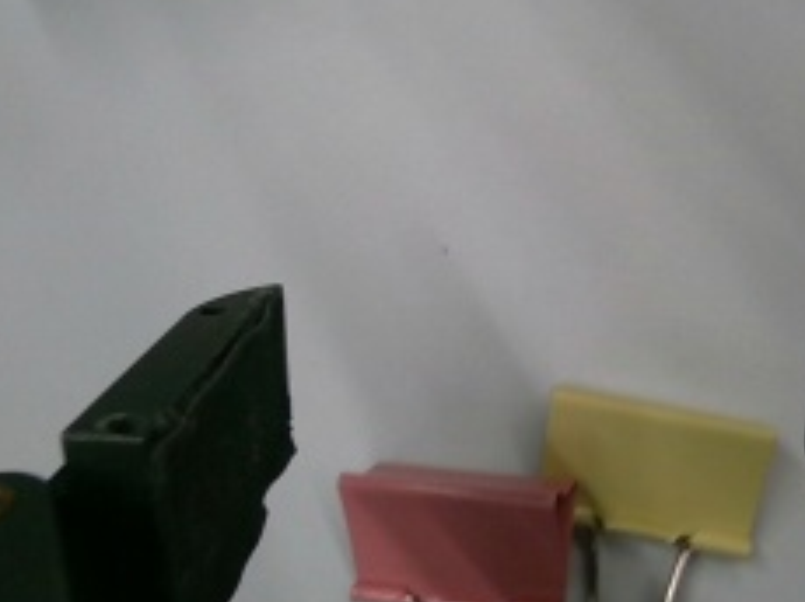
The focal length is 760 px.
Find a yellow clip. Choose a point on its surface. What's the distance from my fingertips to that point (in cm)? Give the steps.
Where the fingertips would meet: at (535, 321), depth ≈ 11.2 cm
Yellow clip: at (670, 463), depth ≈ 14.4 cm
Forward = object depth - fingertip depth = 14.4 - 11.2 = 3.2 cm
Right of the fingertips ≈ 2.8 cm
Down from the fingertips ≈ 2.9 cm
Distance = √(forward² + right² + down²) = √(3.2² + 2.8² + 2.9²) = 5.1 cm
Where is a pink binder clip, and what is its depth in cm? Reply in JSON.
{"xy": [463, 533], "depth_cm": 13.7}
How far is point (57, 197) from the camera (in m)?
0.202
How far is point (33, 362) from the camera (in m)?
0.184
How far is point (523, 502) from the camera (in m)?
0.132
